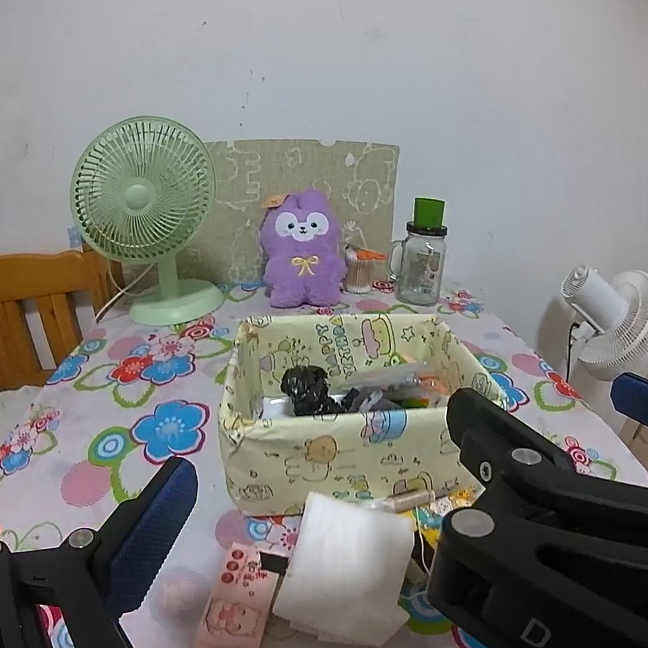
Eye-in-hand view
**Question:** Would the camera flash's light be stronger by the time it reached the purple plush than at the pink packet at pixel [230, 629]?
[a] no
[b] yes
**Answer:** a

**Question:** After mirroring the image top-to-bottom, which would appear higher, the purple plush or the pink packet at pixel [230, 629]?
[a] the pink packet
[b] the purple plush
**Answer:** a

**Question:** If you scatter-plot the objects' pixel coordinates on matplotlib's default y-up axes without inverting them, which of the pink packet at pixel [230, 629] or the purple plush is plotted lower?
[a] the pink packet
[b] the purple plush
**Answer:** b

